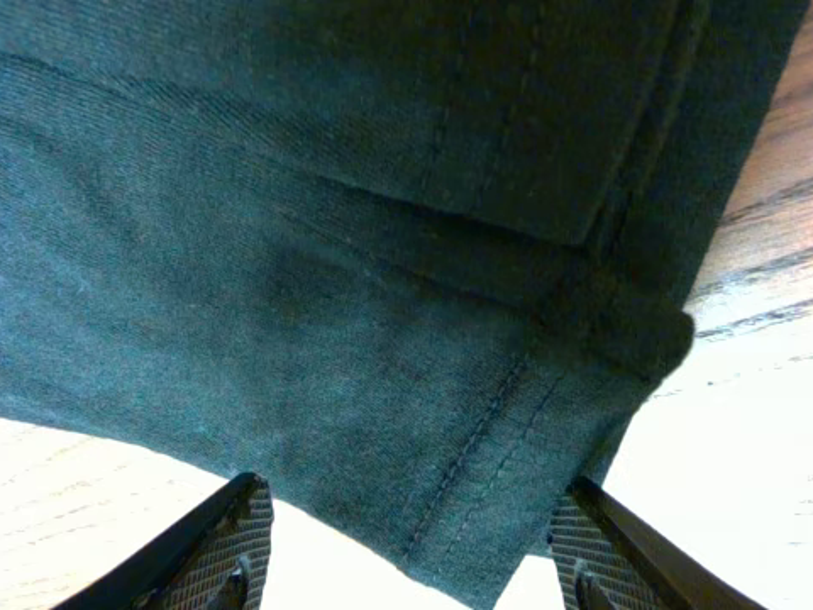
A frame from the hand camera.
[request] In this image, is the black fabric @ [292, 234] less than 2.7 centimetres from the tips of the fingers? True or false?
[reply] False
